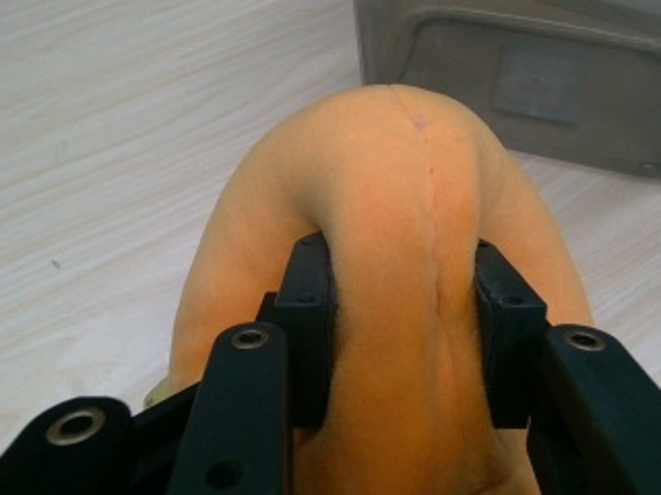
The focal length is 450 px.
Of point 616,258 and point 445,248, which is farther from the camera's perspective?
point 616,258

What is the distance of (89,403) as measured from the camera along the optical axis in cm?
6.4

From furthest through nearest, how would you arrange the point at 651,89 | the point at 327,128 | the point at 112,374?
the point at 651,89
the point at 112,374
the point at 327,128

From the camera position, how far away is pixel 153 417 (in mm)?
68

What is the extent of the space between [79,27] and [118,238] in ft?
0.662

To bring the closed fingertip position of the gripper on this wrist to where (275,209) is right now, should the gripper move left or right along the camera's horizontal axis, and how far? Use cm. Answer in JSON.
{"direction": "left", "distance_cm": 2.9}

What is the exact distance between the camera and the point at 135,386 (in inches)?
7.71

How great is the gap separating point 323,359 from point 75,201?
227mm

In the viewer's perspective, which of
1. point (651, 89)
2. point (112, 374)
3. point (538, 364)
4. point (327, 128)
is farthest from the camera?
point (651, 89)

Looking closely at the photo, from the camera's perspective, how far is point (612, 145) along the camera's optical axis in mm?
243

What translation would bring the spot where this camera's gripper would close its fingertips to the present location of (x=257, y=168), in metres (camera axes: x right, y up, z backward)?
(-0.034, 0.026, -0.002)

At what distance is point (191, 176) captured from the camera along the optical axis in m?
0.255

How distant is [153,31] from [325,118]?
0.294 m

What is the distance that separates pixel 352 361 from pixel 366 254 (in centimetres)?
2.0

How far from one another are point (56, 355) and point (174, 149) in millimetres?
127

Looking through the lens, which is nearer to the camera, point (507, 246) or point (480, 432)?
point (480, 432)

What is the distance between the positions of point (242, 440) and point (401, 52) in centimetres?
27.1

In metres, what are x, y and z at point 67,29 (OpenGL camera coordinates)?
(-0.193, 0.160, -0.335)

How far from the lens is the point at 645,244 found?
215 mm

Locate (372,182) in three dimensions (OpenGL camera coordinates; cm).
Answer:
(0.8, 1.3, -8.6)

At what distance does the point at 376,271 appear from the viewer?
0.269 ft

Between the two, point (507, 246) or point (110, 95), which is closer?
point (507, 246)

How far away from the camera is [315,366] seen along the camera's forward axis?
7.7 centimetres

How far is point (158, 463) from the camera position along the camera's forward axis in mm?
65

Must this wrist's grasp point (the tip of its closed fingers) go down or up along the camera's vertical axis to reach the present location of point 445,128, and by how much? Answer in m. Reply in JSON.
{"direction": "up", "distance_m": 0.031}

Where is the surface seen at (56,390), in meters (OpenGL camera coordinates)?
(-0.118, -0.062, -0.198)

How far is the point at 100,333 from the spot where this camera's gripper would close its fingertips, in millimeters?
159
